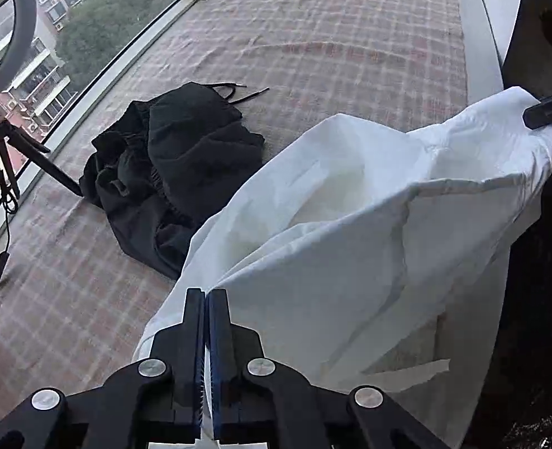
Input: am i right that the point at (179, 41) is further from camera than the point at (91, 208)
Output: Yes.
Input: Less than 50 centimeters between the lens and the point at (49, 357)?
Output: Yes.
Input: Quick sanity check: the point at (215, 324) more than 6.7 centimeters out from the camera?
Output: Yes.
Input: the depth at the point at (74, 249)?
Output: Approximately 41.7 centimeters.
Input: is the point at (20, 358) further away than 67 centimeters from cam
Output: No.
Input: Need depth of the point at (200, 328) from the camera.
Output: Approximately 9.7 centimeters.
